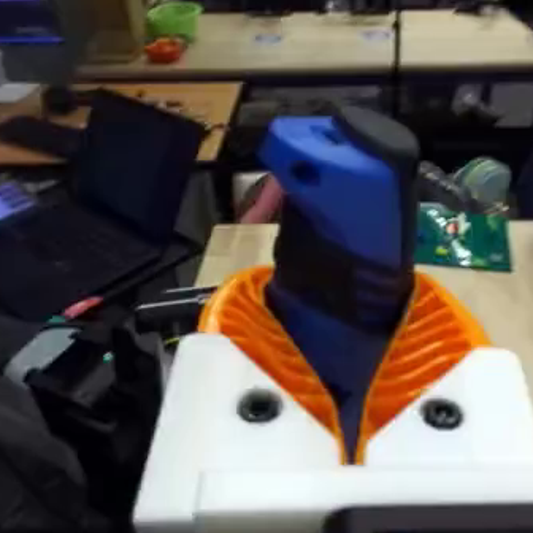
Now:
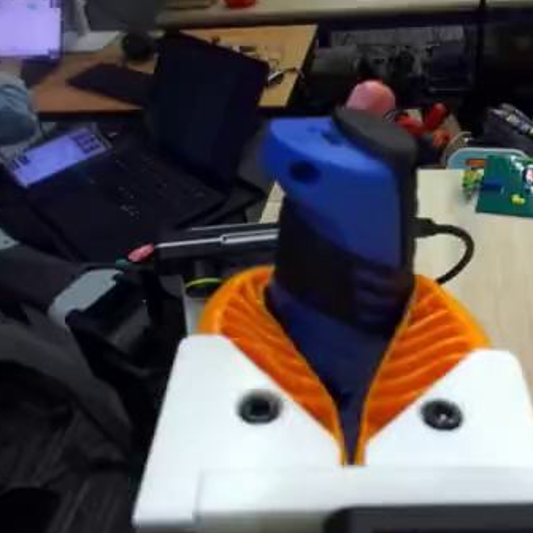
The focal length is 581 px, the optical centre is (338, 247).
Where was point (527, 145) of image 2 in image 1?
[446, 200]
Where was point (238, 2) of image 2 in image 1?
[161, 58]
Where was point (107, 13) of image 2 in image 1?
[24, 65]
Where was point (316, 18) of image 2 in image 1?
[239, 75]
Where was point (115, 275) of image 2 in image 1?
[72, 333]
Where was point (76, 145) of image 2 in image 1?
[2, 199]
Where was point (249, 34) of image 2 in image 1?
[176, 90]
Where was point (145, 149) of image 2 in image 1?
[75, 204]
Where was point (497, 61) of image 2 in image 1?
[412, 119]
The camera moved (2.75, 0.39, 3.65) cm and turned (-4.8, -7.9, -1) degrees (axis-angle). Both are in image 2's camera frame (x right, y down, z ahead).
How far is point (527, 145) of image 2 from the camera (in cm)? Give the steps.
Same point in image 1: (446, 200)
Lens distortion: small
Corrected for the turn = (446, 200) rotated by (4.8, 7.9, 1) degrees = (535, 151)
Disparity in x = 535 - 527 = 8 px, too small to triangulate
Estimated depth ≈ 115.2 cm
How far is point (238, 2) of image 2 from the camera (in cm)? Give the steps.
Same point in image 1: (161, 58)
Lens distortion: small
Corrected for the turn = (161, 58) rotated by (4.8, 7.9, 1) degrees = (245, 7)
Disparity in x = 245 - 238 = 7 px, too small to triangulate
Estimated depth ≈ 218.9 cm
